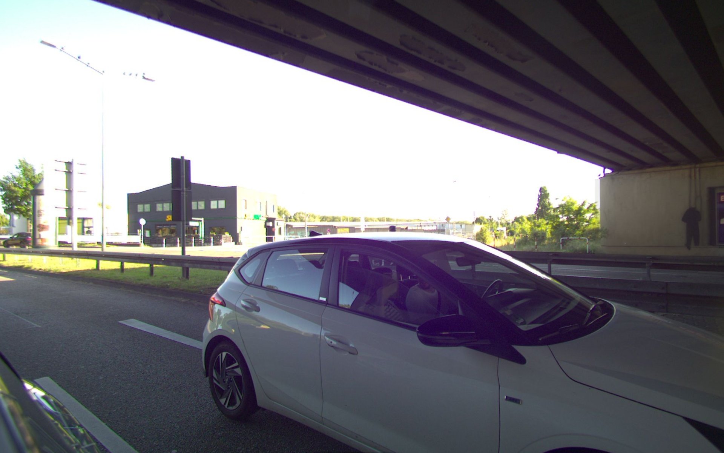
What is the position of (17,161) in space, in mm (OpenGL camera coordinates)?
(-38899, 7080, -43201)

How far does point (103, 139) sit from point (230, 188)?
28.9 m

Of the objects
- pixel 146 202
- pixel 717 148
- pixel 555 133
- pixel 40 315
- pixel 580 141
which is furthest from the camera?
pixel 146 202

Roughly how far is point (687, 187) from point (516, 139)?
11569mm

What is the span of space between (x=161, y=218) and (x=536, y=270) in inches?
2209

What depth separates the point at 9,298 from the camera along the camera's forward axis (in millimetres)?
9132

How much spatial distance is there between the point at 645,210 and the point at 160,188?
5248cm

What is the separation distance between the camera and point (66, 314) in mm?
7099

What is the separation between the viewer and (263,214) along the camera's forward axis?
54.0 meters

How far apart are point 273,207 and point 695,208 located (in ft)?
158

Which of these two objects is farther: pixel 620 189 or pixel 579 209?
pixel 579 209

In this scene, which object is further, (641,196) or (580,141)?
(641,196)

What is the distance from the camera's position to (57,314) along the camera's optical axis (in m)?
7.18

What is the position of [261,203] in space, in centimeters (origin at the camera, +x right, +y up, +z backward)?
(-1351, 296, -5333)

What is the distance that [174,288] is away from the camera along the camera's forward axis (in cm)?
902

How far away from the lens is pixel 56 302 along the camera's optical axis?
8393 millimetres

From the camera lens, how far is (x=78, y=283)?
11789 millimetres

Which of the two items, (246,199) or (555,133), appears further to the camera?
(246,199)

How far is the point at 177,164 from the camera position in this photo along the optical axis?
36.3 feet

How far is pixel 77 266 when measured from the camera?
16173 millimetres

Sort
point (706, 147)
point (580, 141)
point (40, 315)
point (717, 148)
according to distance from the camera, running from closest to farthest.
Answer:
point (40, 315)
point (580, 141)
point (706, 147)
point (717, 148)

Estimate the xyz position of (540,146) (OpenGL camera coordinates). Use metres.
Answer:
(7.79, 3.23, -15.91)

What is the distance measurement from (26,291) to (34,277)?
15.5ft
